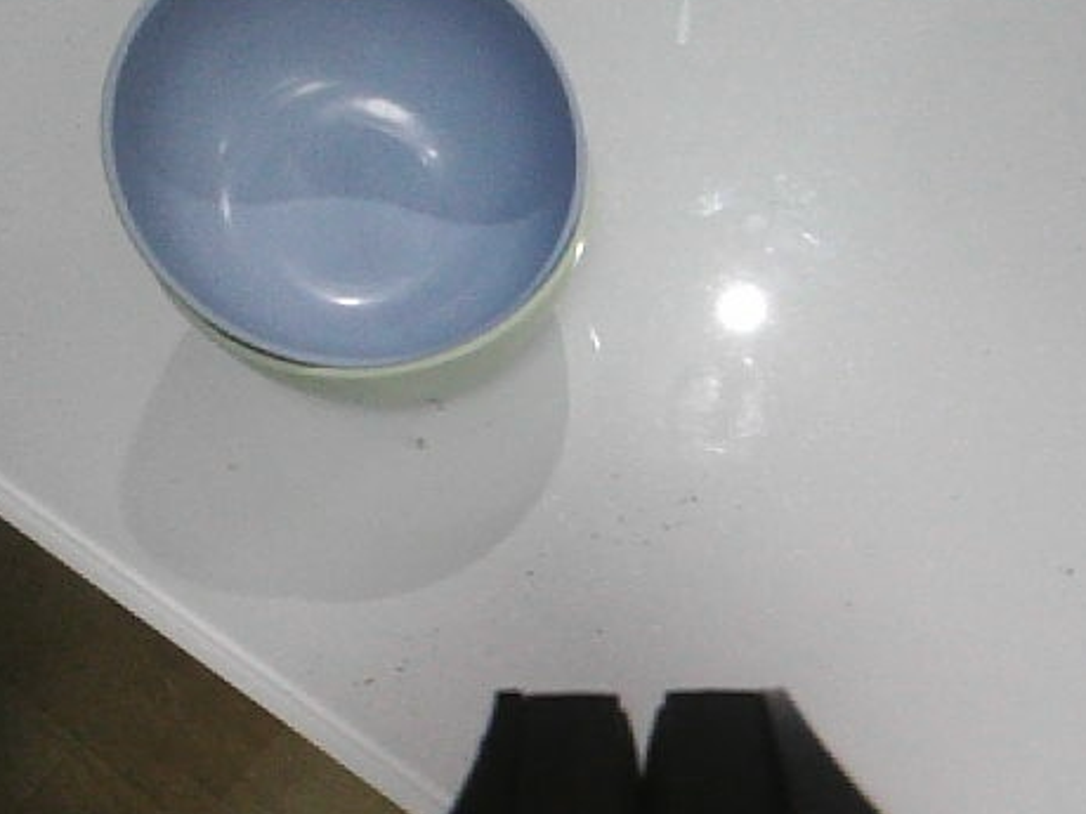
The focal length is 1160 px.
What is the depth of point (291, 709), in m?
0.345
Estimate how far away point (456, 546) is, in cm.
36.5
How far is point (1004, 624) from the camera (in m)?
0.357
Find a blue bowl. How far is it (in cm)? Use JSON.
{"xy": [348, 149], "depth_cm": 38.8}
